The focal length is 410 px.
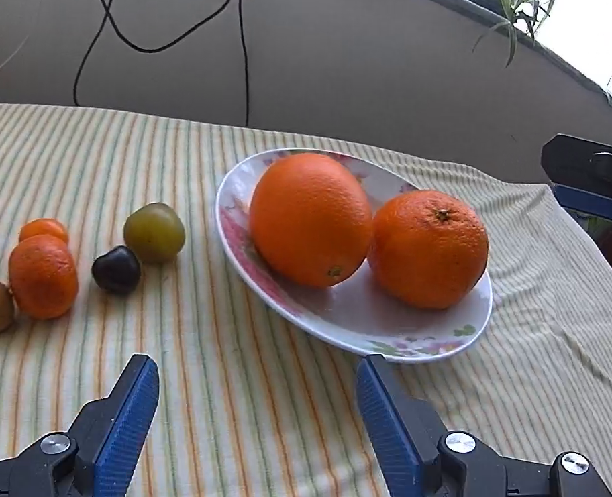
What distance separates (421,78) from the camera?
56.2 cm

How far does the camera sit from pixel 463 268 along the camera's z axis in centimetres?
21.0

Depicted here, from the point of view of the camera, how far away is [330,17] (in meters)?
0.475

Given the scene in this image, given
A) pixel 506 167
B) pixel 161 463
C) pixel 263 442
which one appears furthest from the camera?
pixel 506 167

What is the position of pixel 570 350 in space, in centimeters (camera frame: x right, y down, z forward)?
(21.1, 7.8, 27.0)

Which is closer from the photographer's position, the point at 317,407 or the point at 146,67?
the point at 317,407

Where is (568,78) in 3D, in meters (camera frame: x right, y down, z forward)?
(0.496, -0.310, 0.604)

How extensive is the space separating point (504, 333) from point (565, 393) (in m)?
0.066

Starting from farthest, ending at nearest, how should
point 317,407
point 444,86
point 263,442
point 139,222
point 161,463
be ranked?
point 444,86 → point 139,222 → point 317,407 → point 263,442 → point 161,463

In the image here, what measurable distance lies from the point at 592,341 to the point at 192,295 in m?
0.332

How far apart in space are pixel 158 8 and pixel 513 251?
470 millimetres

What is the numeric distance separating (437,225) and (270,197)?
0.297 ft

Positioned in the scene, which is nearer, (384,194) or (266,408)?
(266,408)

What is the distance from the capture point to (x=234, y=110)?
1.763 feet

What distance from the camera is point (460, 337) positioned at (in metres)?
0.205

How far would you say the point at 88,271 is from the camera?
19.6 cm

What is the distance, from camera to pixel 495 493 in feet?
0.197

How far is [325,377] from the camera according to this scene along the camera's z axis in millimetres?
194

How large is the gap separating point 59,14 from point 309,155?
404mm

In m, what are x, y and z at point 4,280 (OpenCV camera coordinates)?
(-0.155, 0.016, 0.172)

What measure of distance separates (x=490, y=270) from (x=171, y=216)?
251 mm

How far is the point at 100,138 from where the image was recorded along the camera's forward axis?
0.280m

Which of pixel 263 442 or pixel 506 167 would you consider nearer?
pixel 263 442
